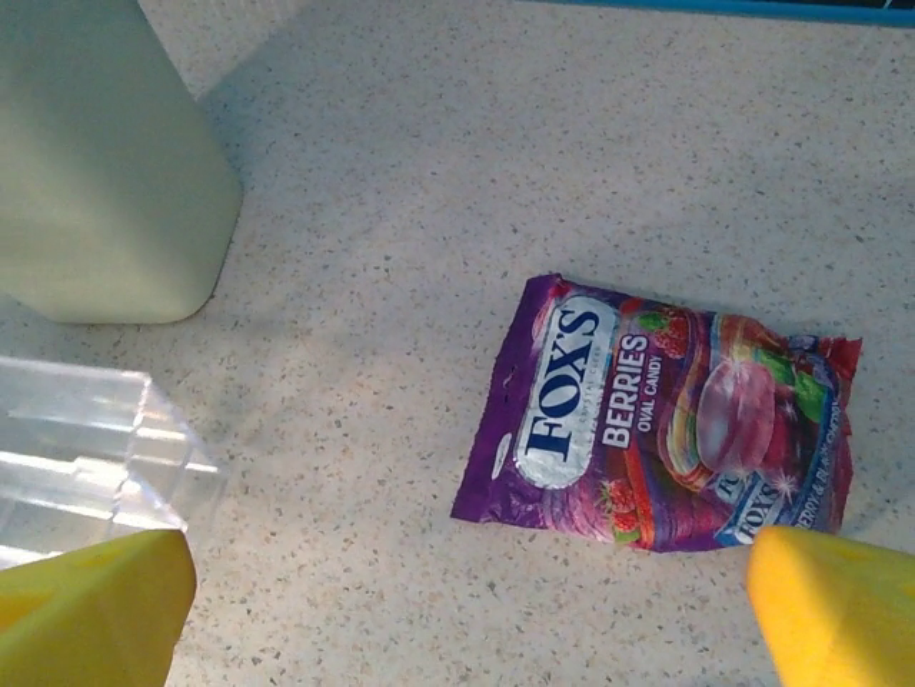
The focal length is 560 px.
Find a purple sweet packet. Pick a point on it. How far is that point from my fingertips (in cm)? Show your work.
Where the fingertips would meet: pixel (467, 557), depth ≈ 9.3 cm
Purple sweet packet: pixel (665, 431), depth ≈ 23.3 cm
Ahead = object depth - fingertip depth = 23.3 - 9.3 = 14.0 cm
Right of the fingertips ≈ 8.4 cm
Down from the fingertips ≈ 0.0 cm
Straight-line distance = √(ahead² + right² + down²) = √(14.0² + 8.4² + 0.0²) = 16.3 cm
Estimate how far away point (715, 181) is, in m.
0.335
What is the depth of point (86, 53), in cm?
23.9
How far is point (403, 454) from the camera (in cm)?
28.2
